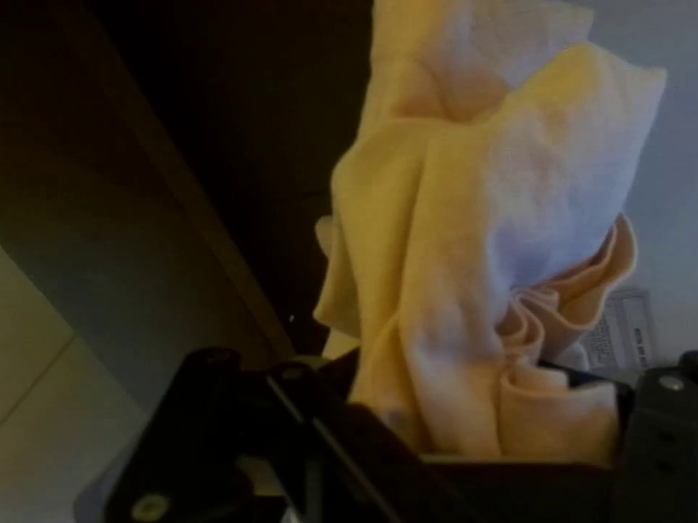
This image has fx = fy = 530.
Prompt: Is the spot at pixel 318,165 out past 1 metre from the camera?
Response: No

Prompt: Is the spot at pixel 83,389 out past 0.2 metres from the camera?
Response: Yes

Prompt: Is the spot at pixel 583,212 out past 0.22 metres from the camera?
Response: No

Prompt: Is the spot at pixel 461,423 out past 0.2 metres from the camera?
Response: No

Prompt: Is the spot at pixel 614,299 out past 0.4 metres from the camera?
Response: Yes

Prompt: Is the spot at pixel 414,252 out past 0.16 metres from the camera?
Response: No

